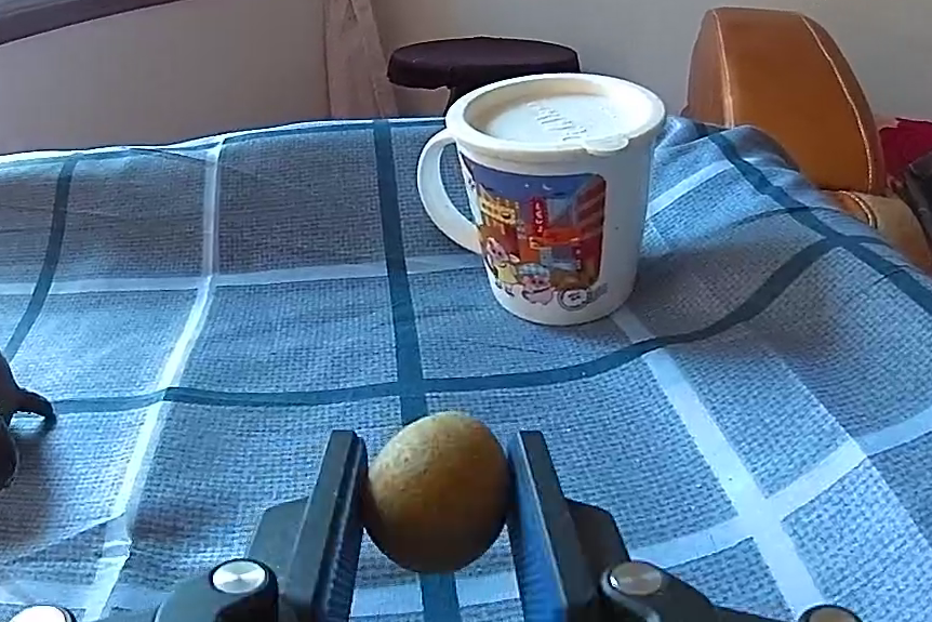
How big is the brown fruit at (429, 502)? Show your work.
True span ≈ 2.7 cm
Edge pixels: (382, 550), (495, 437)
Span in pixels = √((495 - 382)² + (550 - 437)²) = 160 px
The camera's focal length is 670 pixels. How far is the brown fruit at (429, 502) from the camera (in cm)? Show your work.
Depth = focal length · true span / span in pixels = 670 · 2.7 / 160 = 11.3 cm
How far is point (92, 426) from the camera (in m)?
0.249
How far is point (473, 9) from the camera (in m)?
2.359
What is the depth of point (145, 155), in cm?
39.8
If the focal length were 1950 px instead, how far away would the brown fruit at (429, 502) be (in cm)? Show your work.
Depth = focal length · true span / span in pixels = 1950 · 2.7 / 160 = 32.9 cm
